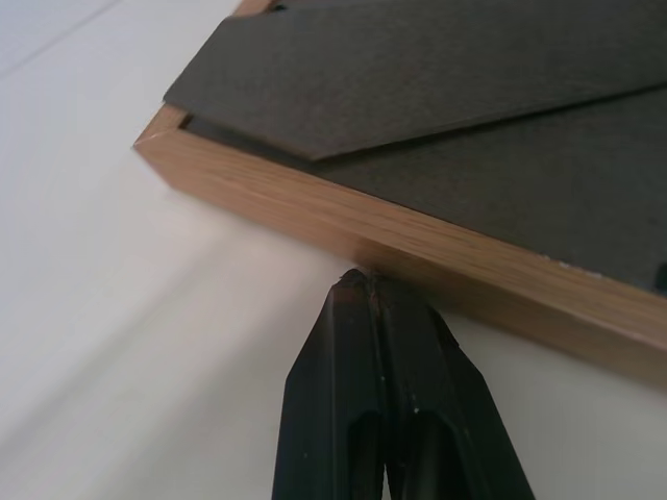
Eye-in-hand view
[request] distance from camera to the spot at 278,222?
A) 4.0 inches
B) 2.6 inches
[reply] A) 4.0 inches
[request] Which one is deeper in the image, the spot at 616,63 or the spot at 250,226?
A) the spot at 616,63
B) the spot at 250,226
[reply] B) the spot at 250,226
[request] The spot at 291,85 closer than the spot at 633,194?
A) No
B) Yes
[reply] A) No
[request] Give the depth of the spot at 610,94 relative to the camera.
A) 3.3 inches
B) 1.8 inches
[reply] A) 3.3 inches
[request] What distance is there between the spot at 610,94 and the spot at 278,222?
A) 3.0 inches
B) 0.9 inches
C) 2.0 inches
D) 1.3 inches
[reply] A) 3.0 inches
